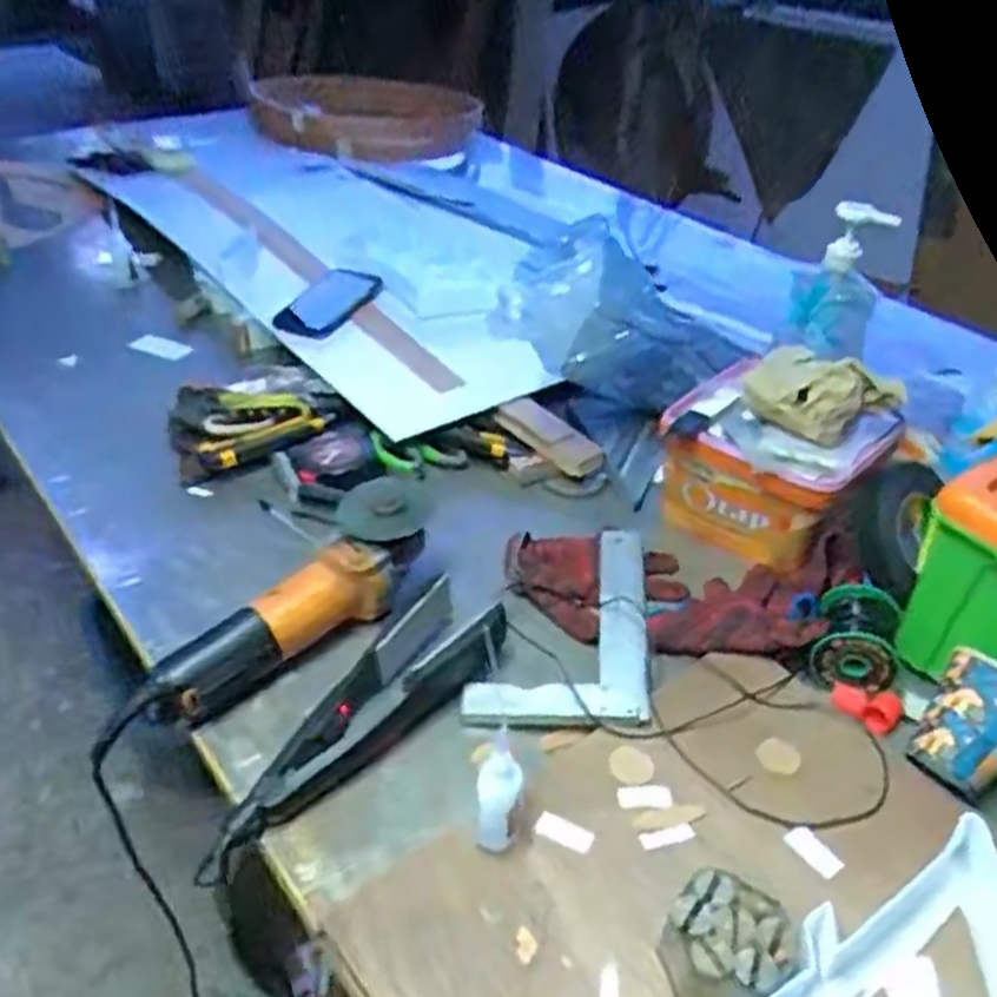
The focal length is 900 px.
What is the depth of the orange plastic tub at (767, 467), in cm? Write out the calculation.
Edge pixels: (660, 415), (847, 486)
Real span ≈ 20.4 cm
Span in the image = √((847 − 660)² + (486 − 415)²) = 200 px
Depth = focal length × real span ÷ span in the image = 900 × 20.4 ÷ 200 = 91.8 cm
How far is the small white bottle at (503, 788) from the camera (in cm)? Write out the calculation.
Edge pixels: (500, 728), (500, 852)
Real span ≈ 8.5 cm
Span in the image = 852 − 728 = 124 px
Depth = focal length × real span ÷ span in the image = 900 × 8.5 ÷ 124 = 61.7 cm
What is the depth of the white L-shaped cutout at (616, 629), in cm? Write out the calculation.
Edge pixels: (605, 530), (604, 721)
Real span ≈ 17.0 cm
Span in the image = √((605 − 604)² + (721 − 530)²) = 191 px
Depth = focal length × real span ÷ span in the image = 900 × 17.0 ÷ 191 = 80.1 cm
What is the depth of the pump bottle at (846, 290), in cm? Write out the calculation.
Edge pixels: (863, 203), (819, 355)
Real span ≈ 16.8 cm
Span in the image = √((863 − 819)² + (355 − 203)²) = 158 px
Depth = focal length × real span ÷ span in the image = 900 × 16.8 ÷ 158 = 95.7 cm
